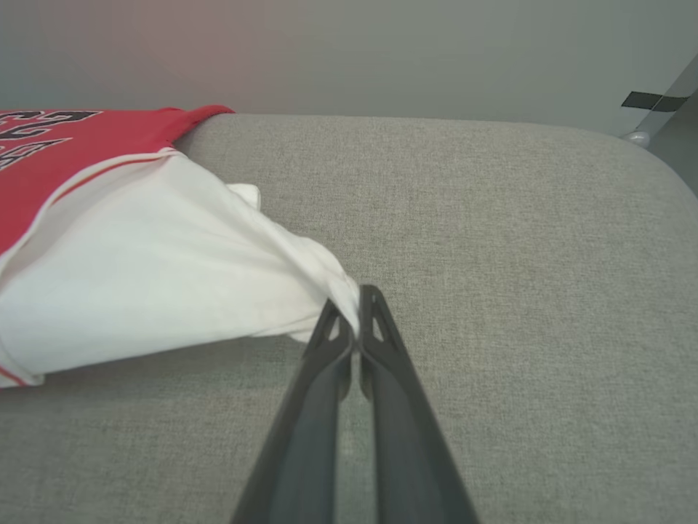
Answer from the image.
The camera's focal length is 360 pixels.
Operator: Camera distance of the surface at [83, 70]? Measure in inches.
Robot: 17.4
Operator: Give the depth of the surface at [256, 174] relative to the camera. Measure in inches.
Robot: 9.1
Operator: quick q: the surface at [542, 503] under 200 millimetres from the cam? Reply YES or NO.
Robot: YES
